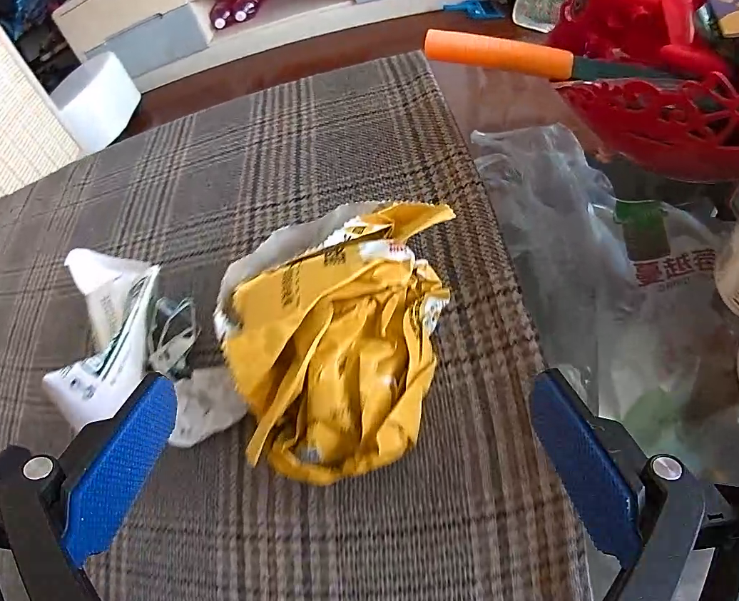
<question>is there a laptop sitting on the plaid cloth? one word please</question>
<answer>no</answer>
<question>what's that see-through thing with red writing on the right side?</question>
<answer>it's a clear plastic bag with red characters printed on it.</answer>
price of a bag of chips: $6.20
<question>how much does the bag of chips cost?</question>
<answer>$6.20</answer>
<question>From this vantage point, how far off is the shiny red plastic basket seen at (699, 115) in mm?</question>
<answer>150mm</answer>
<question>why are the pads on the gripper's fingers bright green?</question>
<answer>they're not green, the pads on the gripper's fingers are blue.</answer>
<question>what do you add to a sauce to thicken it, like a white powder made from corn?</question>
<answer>cornstarch</answer>
